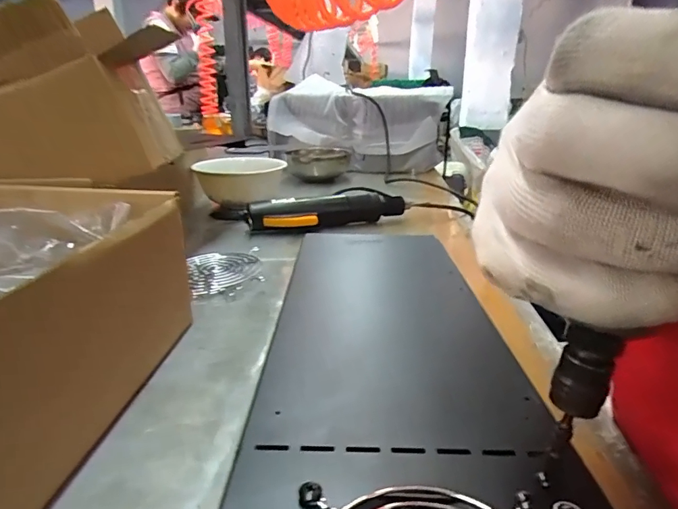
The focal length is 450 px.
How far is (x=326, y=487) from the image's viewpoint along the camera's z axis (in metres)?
0.177

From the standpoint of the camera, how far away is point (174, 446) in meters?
0.233

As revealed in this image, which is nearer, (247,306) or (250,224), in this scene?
(247,306)

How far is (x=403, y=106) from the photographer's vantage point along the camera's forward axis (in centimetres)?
90.1

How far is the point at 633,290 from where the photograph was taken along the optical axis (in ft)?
0.402

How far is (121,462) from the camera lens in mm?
221

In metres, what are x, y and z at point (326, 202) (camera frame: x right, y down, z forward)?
(-0.016, -0.068, 0.587)

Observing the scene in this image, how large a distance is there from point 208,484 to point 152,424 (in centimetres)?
5.7

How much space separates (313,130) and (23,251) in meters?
0.711

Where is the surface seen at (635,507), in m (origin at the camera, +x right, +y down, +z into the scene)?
(0.144, 0.122, 0.217)

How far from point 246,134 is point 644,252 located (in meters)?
1.579

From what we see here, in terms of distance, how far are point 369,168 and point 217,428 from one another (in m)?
0.786

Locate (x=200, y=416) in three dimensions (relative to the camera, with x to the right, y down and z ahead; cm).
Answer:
(-7.9, 9.3, 25.7)

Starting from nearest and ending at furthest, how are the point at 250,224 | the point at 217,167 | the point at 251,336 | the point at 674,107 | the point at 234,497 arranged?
the point at 674,107, the point at 234,497, the point at 251,336, the point at 250,224, the point at 217,167

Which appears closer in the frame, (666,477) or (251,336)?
(666,477)

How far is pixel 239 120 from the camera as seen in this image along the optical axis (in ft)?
4.924

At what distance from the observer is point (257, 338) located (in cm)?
33.7

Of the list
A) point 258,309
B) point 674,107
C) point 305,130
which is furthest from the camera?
point 305,130

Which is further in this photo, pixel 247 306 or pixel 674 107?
pixel 247 306

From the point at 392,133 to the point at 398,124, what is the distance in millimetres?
23

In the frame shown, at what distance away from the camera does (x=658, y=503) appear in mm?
200

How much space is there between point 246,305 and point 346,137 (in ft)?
2.101

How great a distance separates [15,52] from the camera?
0.337 m
